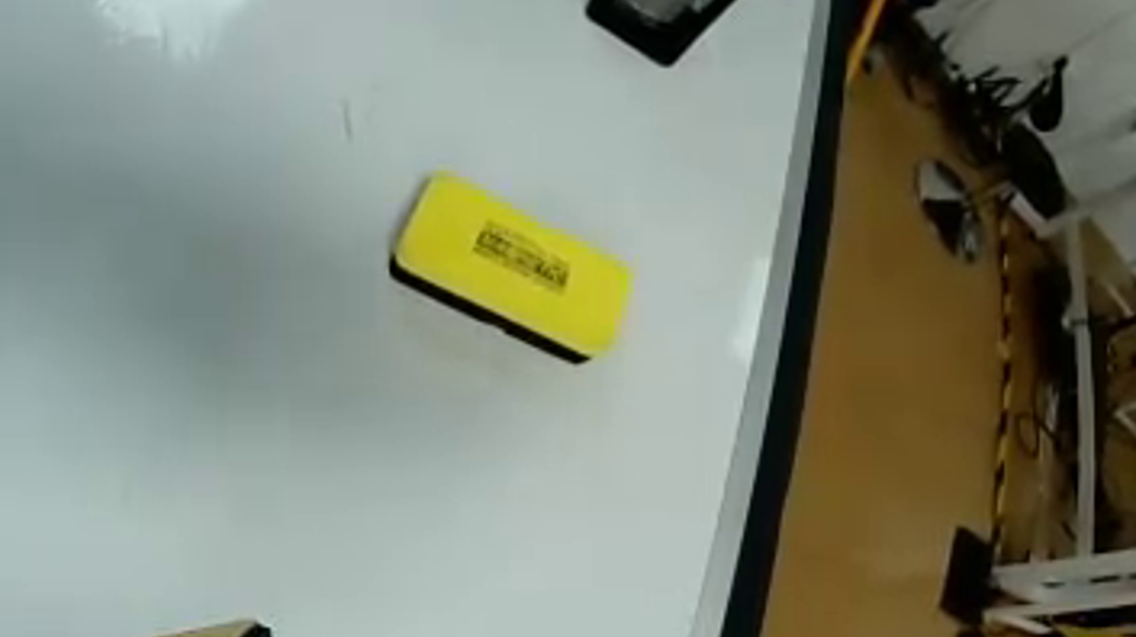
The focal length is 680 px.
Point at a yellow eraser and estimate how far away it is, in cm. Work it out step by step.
Pixel: (471, 252)
Endpoints: (409, 219), (619, 324)
Size in pixels = sqrt((619 - 409)^2 + (324 - 219)^2) = 235 px
Actual size ≈ 10.9 cm
Distance from the camera = focal length * actual size / size in pixels = 680 * 10.9 / 235 = 31.5 cm
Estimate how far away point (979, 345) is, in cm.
197.8
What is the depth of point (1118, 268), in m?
2.991
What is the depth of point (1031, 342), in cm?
218.2
